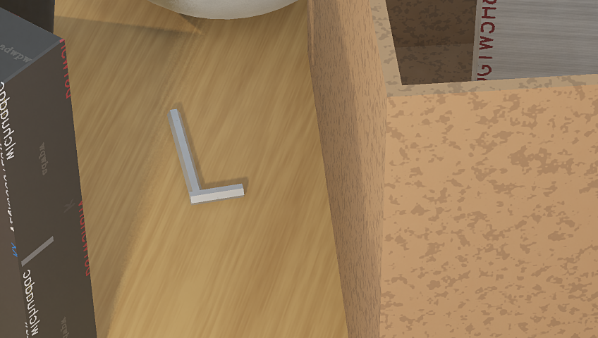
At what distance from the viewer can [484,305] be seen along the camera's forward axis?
0.71 m

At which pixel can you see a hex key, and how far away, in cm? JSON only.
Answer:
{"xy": [191, 170], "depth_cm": 93.7}

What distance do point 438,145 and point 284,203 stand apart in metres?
0.27

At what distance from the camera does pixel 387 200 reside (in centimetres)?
67.6

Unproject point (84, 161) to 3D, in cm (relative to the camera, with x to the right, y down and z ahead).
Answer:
(-10.4, -0.4, 95.1)

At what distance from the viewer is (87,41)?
1.02 metres

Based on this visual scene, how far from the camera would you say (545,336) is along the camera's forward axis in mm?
729

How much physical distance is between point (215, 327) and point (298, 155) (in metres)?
0.12

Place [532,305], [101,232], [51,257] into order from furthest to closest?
[101,232]
[51,257]
[532,305]

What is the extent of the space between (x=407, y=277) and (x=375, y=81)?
74mm

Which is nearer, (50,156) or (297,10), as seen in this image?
(50,156)

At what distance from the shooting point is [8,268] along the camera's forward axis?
30.55 inches

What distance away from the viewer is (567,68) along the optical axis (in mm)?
880

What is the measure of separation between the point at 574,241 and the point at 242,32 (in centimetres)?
36.5

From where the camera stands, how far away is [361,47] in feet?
2.37

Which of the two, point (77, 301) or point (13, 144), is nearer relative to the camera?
point (13, 144)

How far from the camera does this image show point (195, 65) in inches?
39.58

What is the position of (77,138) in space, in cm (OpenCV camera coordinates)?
(-10.9, -1.5, 96.4)
